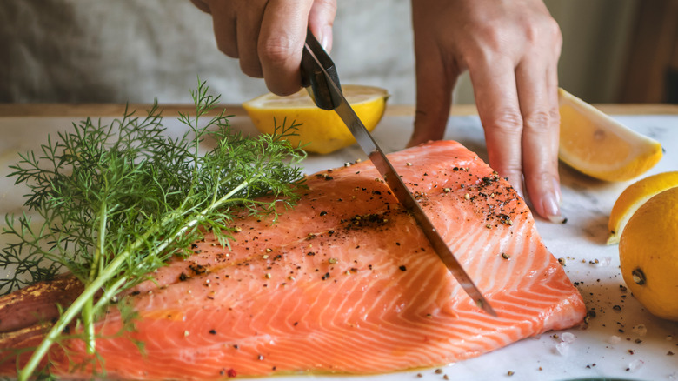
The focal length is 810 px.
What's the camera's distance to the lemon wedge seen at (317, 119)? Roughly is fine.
Approx. 20 in.
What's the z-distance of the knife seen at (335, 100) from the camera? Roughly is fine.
Approx. 18 in.
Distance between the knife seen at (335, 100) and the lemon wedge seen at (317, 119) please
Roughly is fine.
Approx. 3 in.
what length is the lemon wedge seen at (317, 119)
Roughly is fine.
Approx. 3 in.
